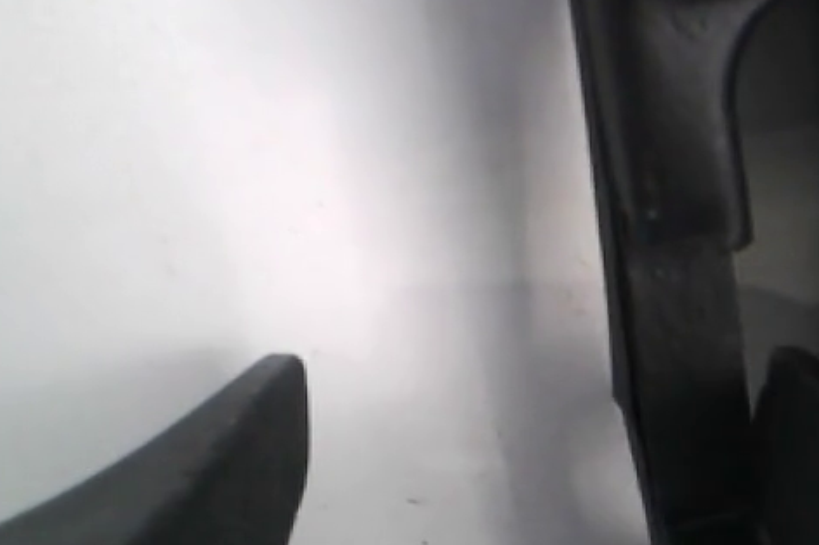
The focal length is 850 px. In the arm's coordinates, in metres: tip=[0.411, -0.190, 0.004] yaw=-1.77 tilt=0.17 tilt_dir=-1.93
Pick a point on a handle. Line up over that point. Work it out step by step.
Handle: at (677, 348)
Spot straight below the gripper: (511, 354)
Offset right in the image ≈ 0.015 m
Offset up in the image ≈ 0.020 m
Image right, in the arm's axes = (cos(yaw), sin(yaw)) = (cos(-1.77), sin(-1.77)) = (-0.198, -0.980)
Image up, in the arm's axes = (-sin(yaw), cos(yaw)) = (0.980, -0.198)
Move = offset right × image right + offset up × image up = 0.015 × (-0.198, -0.980) + 0.020 × (0.980, -0.198) = (0.017, -0.019) m
Goal = tip + move = (0.411, -0.190) + (0.017, -0.019) = (0.428, -0.209) m
Length of the move = √(0.017² + (-0.019)²) = 0.025 m
Lined up before the move (within 0.02 m)? 0.025 ≥ 0.02, so no
